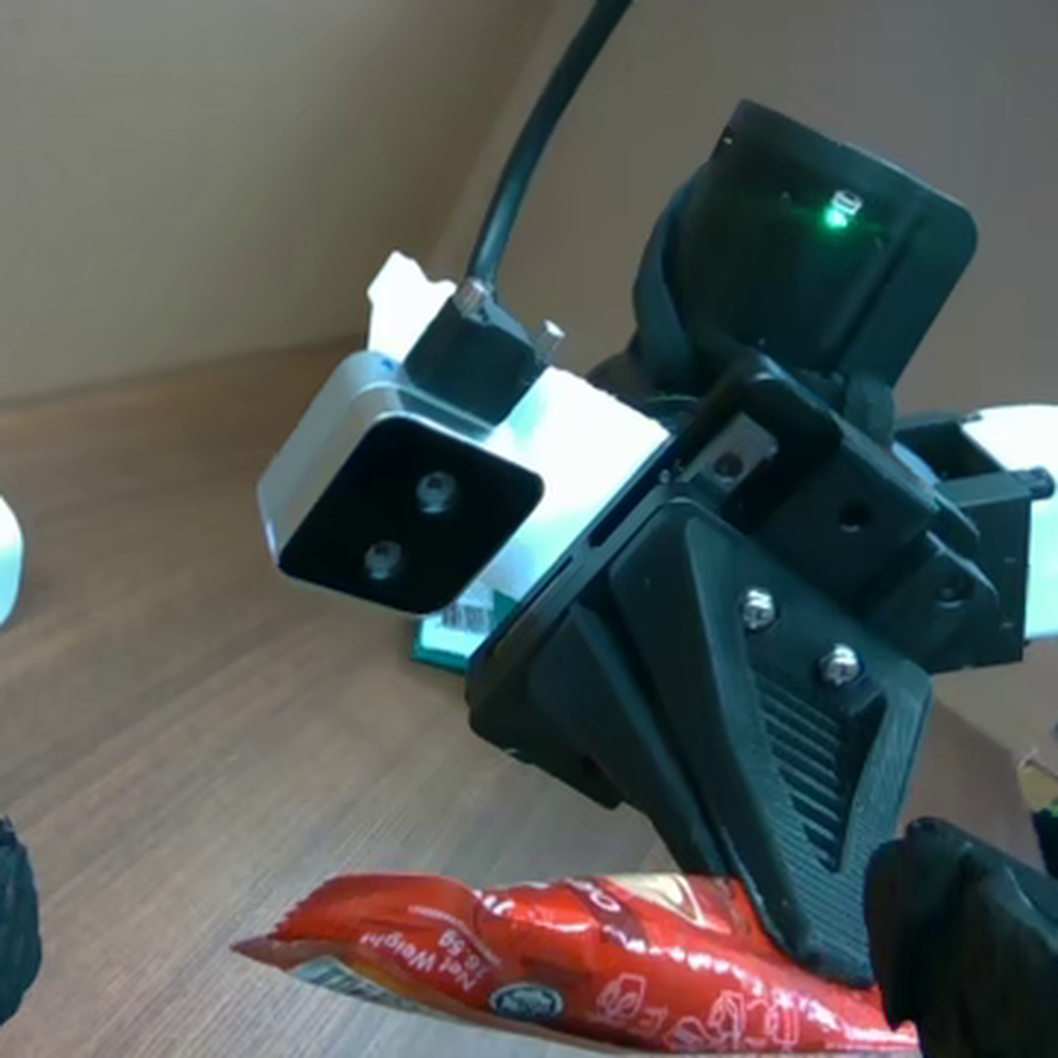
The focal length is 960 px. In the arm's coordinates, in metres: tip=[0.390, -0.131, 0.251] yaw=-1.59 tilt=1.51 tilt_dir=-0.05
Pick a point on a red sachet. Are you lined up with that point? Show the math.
Red sachet: at (636, 965)
Spot straight below the gripper: (397, 951)
Error right in the picture ≈ 0.029 m
Error up in the picture ≈ 0.006 m
Picture right, in the arm's axes = (cos(yaw), sin(yaw)) = (cos(-1.59), sin(-1.59)) = (-0.019, -1.000)
Picture up, in the arm's axes = (-sin(yaw), cos(yaw)) = (1.000, -0.019)
Move = error right × picture right + error up × picture up = 0.029 × (-0.019, -1.000) + 0.006 × (1.000, -0.019) = (0.005, -0.029) m
Target = tip + move = (0.390, -0.131) + (0.005, -0.029) = (0.395, -0.160) m
Length of the move = √(0.005² + (-0.029)²) = 0.029 m
Lined up (within 0.02 m)? 0.029 ≥ 0.02, so no
